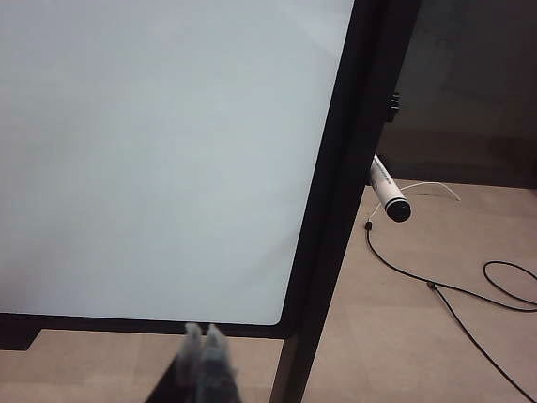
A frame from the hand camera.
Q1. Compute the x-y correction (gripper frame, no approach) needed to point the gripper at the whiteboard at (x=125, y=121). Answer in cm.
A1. 7.8 centimeters to the left, 4.3 centimeters down

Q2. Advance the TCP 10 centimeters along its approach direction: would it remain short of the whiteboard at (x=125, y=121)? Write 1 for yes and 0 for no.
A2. 1

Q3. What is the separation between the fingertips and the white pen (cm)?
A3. 23.2 centimeters

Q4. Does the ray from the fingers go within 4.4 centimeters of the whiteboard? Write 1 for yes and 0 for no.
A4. 0

